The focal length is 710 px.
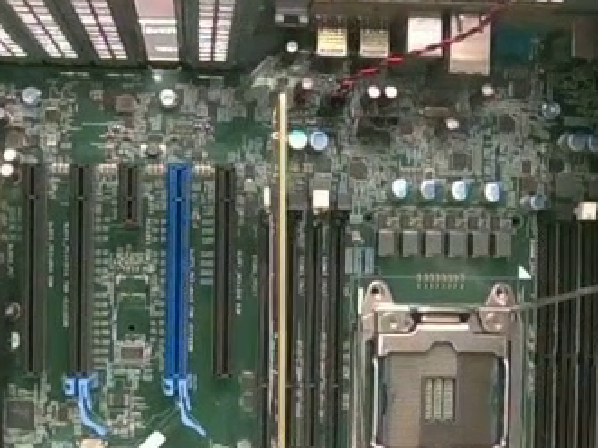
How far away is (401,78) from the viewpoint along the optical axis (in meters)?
0.32

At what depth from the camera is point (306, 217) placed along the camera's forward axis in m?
0.31

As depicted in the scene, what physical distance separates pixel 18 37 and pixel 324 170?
0.14 meters

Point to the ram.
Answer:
(284, 261)

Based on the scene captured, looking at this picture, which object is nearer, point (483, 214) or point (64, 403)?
point (64, 403)

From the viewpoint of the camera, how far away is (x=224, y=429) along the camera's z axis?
0.996ft

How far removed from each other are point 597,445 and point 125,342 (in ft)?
0.71

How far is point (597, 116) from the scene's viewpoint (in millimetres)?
334

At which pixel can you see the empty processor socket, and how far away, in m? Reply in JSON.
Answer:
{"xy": [438, 396], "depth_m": 0.315}

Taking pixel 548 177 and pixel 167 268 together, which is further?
pixel 548 177

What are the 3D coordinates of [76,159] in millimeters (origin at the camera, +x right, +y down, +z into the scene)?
(-96, -28, 300)

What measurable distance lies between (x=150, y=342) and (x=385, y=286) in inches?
4.13

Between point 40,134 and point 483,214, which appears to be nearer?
point 40,134

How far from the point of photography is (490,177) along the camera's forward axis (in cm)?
32.5

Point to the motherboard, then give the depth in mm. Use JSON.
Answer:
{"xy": [116, 297], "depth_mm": 300}

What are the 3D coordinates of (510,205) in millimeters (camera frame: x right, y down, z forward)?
(93, -8, 326)

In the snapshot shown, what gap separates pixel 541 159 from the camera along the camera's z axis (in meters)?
0.33

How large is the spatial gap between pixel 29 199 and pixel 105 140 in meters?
0.04

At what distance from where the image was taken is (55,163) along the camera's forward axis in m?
0.30

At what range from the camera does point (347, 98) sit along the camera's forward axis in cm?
31.7
